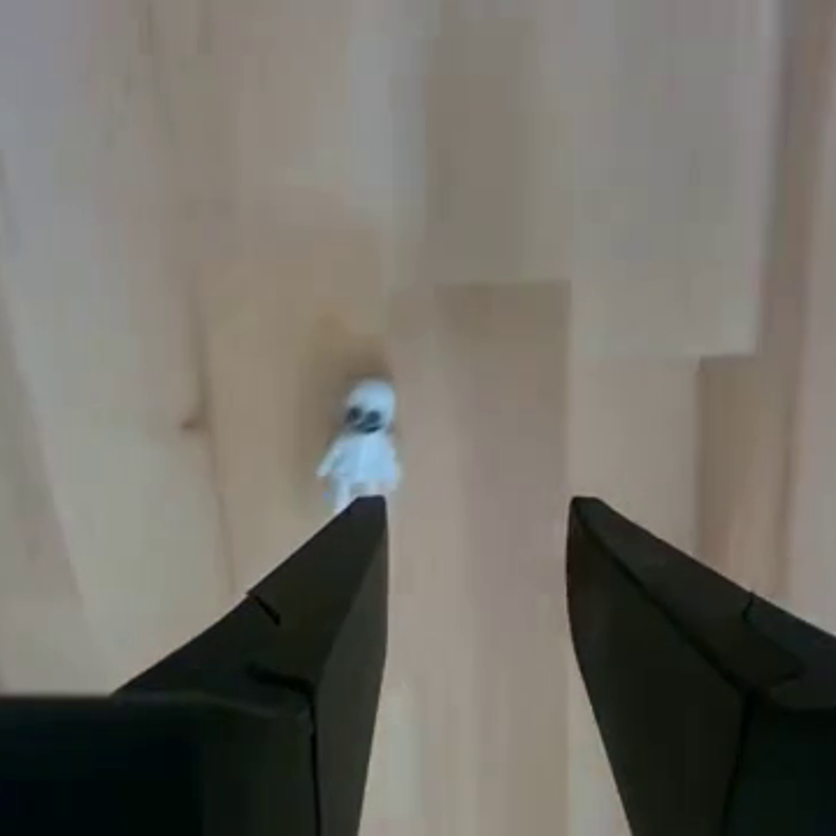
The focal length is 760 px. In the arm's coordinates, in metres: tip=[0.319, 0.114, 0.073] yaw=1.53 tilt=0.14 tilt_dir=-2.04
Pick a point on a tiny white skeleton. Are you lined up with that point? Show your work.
Tiny white skeleton: at (361, 463)
Going straight down, the gripper lands at: (507, 396)
Offset right in the image: about -0.032 m
Offset up in the image: about -0.014 m
Image right, in the arm's axes = (cos(yaw), sin(yaw)) = (cos(1.53), sin(1.53)) = (0.041, 0.999)
Image up, in the arm's axes = (-sin(yaw), cos(yaw)) = (-0.999, 0.041)
Move = offset right * image right + offset up * image up = -0.032 * (0.041, 0.999) + (-0.014) * (-0.999, 0.041) = (0.013, -0.033) m
New position = tip + move = (0.319, 0.114) + (0.013, -0.033) = (0.332, 0.081) m
Length of the move = sqrt(0.013^2 + (-0.033)^2) = 0.035 m
Lined up (within 0.02 m)? 0.035 >= 0.02, so no
